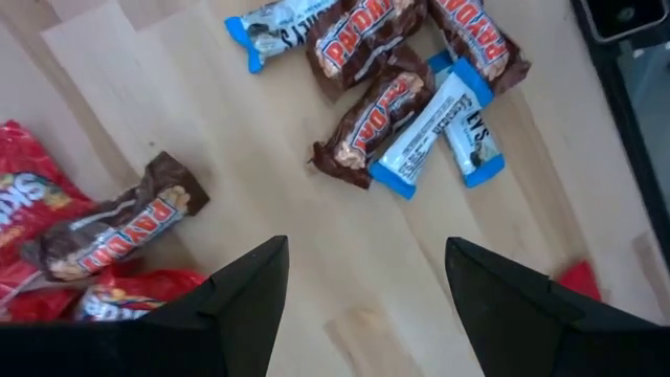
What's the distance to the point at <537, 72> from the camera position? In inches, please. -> 9.7
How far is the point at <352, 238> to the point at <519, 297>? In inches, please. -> 6.5
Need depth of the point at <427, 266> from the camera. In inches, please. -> 9.7
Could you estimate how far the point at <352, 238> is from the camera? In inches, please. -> 9.1
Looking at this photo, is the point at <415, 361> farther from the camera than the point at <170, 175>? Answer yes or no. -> Yes.
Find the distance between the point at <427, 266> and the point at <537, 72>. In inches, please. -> 6.4
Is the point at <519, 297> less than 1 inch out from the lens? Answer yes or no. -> No.
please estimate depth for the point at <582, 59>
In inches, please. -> 10.0
